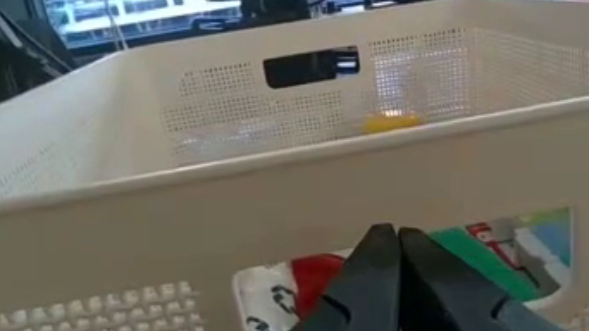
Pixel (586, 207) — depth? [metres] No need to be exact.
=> 0.12 metres from the camera.
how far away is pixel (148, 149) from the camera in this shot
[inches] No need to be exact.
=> Its depth is about 17 inches.
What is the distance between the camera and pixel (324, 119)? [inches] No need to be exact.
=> The depth is 19 inches.
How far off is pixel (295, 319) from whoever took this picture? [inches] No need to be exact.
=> Looks like 11 inches.
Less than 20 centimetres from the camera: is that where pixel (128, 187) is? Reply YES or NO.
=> YES
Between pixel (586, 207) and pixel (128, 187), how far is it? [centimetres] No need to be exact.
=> Approximately 10 centimetres.
